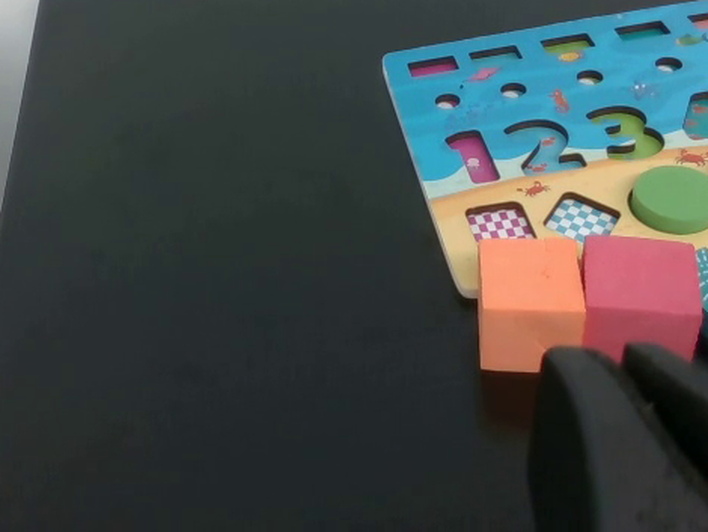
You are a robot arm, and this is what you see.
The estimated width of the orange cube at (531, 291) is 0.035 m.
From the viewpoint of this photo, the orange cube at (531, 291) is 0.320 m away.
